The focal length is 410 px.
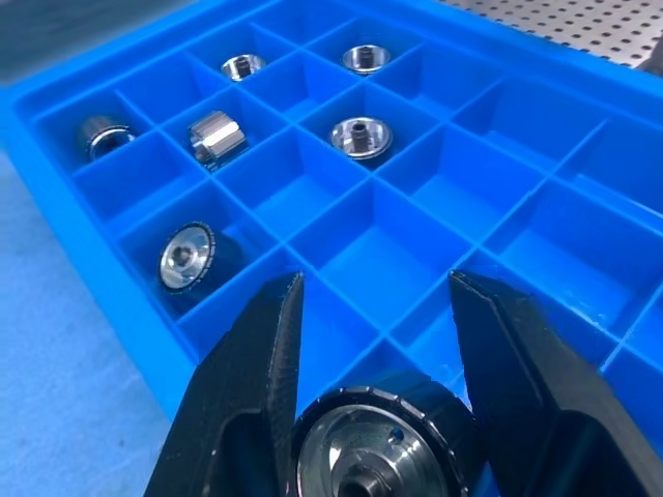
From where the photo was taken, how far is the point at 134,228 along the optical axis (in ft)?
0.607

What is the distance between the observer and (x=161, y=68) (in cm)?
25.4

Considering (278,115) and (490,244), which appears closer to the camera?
(490,244)

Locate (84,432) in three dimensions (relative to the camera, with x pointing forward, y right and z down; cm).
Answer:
(17.6, -10.7, 7.9)

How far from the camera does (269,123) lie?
0.770 ft

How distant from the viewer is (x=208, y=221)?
209mm

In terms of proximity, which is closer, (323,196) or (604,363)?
(604,363)

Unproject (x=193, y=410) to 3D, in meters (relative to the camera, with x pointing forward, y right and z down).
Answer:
(0.063, -0.021, 0.025)

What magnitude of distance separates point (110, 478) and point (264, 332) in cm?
13.9

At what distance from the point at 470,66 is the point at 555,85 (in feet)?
0.163

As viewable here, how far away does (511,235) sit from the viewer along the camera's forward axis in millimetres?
188

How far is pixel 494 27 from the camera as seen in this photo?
22.0 cm

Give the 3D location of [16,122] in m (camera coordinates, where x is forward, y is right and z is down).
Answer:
(0.211, -0.164, -0.068)

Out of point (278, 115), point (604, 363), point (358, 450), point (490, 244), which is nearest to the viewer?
point (358, 450)

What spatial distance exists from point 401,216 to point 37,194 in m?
0.167

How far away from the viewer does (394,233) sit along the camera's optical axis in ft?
0.658

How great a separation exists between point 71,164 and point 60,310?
85 millimetres

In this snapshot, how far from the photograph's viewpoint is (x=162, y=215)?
7.54 inches

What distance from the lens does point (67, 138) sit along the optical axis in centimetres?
23.6

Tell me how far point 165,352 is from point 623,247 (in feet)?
0.600

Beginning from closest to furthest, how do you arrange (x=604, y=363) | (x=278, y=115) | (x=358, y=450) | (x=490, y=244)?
1. (x=358, y=450)
2. (x=604, y=363)
3. (x=490, y=244)
4. (x=278, y=115)

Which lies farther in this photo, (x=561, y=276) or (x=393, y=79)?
(x=393, y=79)

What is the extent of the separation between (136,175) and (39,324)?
9.3 centimetres
